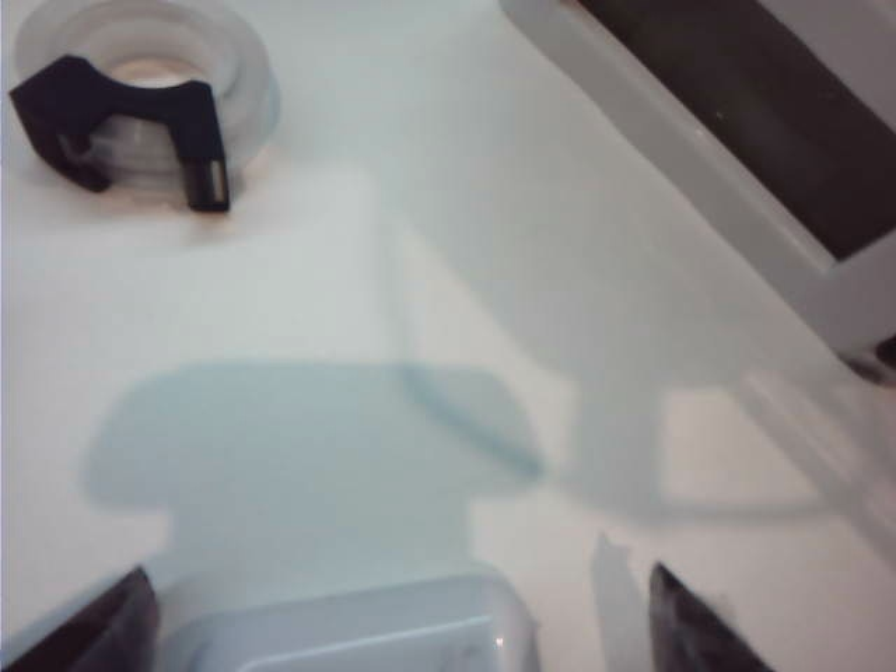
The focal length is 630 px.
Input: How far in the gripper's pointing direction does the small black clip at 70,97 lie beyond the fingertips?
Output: Close to 6.0 cm.
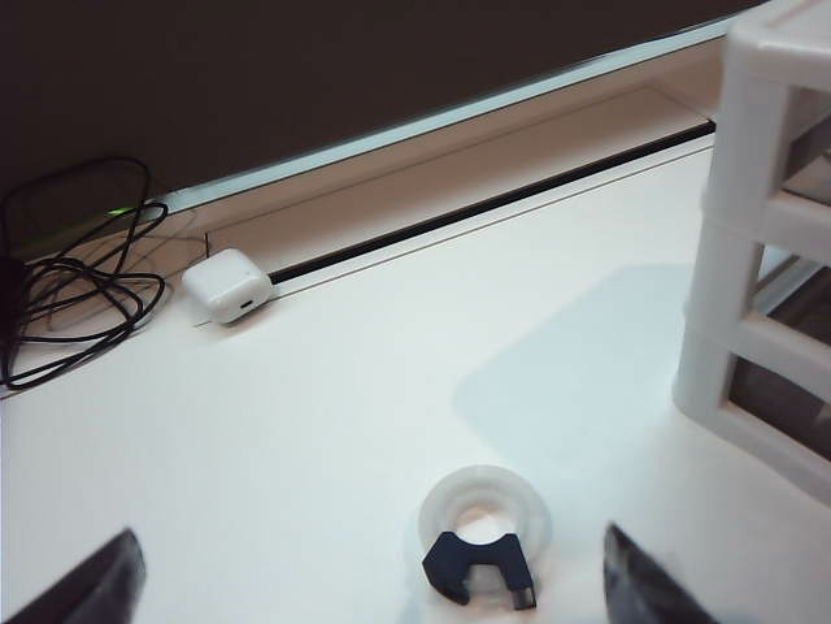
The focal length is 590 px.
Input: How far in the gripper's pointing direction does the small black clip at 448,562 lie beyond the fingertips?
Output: Close to 7.7 cm.
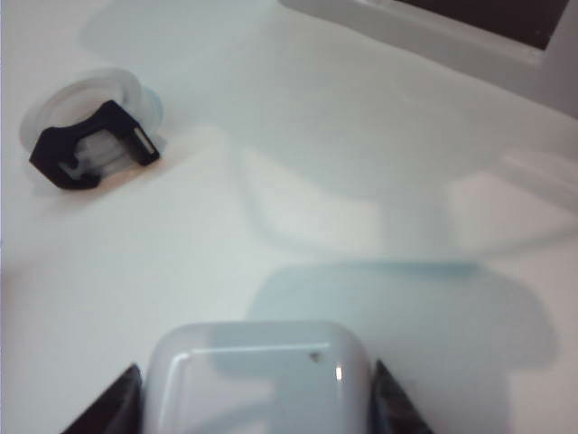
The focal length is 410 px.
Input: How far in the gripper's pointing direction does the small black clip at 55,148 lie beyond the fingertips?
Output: Close to 7.3 cm.
